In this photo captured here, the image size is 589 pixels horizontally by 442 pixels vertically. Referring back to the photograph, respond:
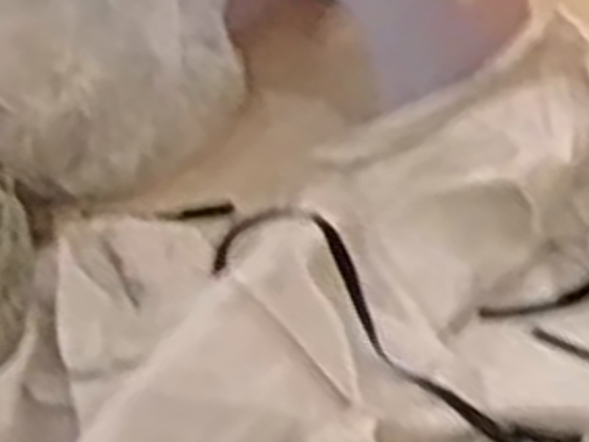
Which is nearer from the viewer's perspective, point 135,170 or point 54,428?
point 54,428

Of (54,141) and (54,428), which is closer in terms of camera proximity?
(54,428)

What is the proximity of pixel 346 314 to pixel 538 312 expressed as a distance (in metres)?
0.18

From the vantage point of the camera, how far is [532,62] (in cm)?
140.8

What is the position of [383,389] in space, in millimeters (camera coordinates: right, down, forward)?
(74, 142, 1198)

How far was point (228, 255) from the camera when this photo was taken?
1.32 m

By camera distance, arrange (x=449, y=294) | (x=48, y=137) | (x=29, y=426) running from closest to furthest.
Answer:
(x=29, y=426) → (x=449, y=294) → (x=48, y=137)

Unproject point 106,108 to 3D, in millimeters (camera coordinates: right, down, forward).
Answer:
(-202, -121, 1512)

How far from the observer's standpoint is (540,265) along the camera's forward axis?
1.35m

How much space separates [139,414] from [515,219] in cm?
40.9

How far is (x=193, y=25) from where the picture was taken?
1.53m

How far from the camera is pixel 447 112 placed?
1.42 meters

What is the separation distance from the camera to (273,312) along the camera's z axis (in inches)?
48.69

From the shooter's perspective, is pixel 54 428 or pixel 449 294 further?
pixel 449 294

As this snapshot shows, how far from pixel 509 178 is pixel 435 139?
0.306 feet

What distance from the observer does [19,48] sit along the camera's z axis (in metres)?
1.50

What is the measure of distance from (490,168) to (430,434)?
292mm

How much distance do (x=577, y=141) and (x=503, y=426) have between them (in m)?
0.30

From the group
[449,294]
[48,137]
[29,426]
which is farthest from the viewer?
[48,137]

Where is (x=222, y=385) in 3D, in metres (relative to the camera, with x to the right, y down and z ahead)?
(-0.061, 0.139, 1.196)

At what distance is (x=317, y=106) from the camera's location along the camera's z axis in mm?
1492

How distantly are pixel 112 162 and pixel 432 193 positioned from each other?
362 millimetres

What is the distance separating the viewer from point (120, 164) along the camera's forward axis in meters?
1.50
